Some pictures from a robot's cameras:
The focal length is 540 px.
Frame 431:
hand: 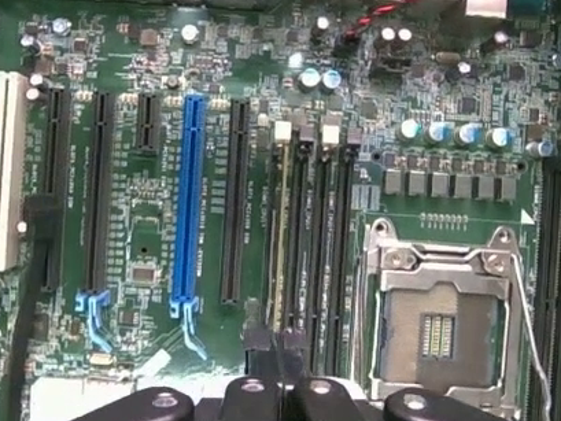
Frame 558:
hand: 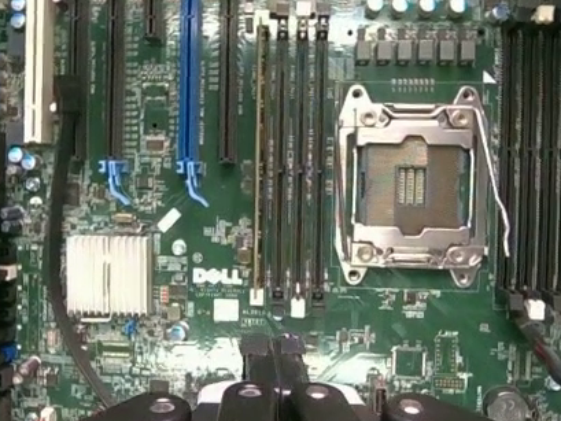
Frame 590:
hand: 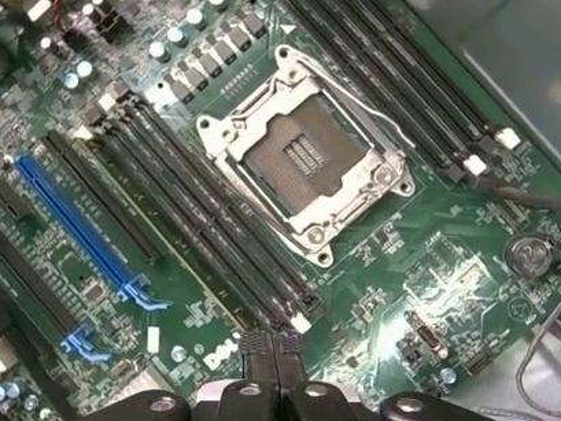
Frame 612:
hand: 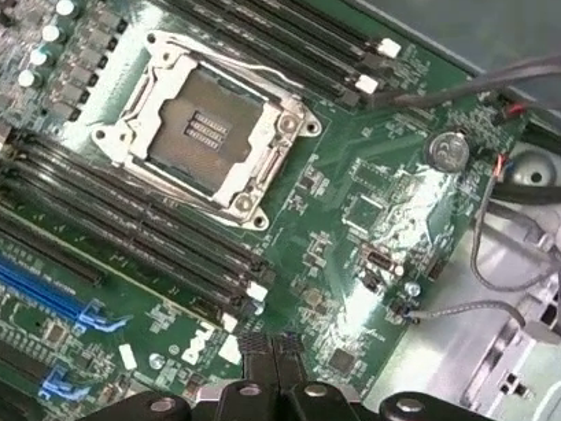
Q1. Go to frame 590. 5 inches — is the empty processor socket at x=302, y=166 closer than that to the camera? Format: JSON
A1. {"estimate": false}

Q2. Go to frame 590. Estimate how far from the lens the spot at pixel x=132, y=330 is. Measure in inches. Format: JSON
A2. {"estimate_in": 11.6}

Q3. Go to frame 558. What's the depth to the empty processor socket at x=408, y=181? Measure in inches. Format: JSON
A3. {"estimate_in": 11.3}

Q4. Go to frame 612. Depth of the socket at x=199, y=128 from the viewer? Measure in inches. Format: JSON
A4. {"estimate_in": 10.9}

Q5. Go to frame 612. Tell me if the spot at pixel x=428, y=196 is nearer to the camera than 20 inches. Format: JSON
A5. {"estimate": true}

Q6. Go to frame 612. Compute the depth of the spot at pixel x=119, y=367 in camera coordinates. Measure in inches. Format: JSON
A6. {"estimate_in": 11.5}

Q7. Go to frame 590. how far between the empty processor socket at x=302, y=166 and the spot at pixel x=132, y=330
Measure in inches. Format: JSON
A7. {"estimate_in": 5.1}

